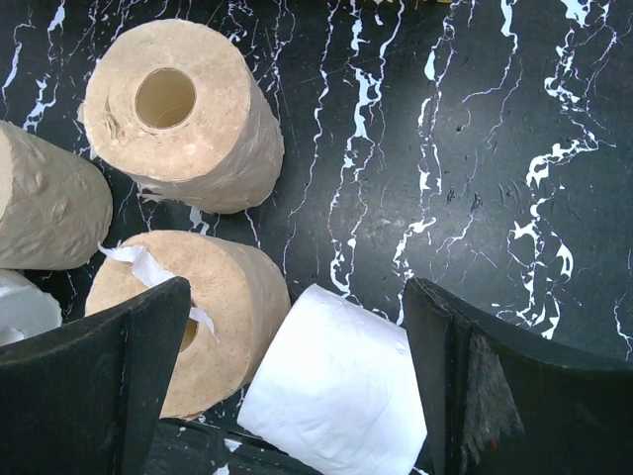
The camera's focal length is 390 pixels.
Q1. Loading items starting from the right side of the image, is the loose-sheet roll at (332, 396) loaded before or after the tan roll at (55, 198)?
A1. before

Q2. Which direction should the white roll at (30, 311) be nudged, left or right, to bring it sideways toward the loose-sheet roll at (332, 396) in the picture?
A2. right

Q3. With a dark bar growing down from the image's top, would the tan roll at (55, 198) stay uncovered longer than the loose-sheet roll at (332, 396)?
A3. no

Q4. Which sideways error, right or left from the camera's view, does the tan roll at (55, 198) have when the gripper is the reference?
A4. left

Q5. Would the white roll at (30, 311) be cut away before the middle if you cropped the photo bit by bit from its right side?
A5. no

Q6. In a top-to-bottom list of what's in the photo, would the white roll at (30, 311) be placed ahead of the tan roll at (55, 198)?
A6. no

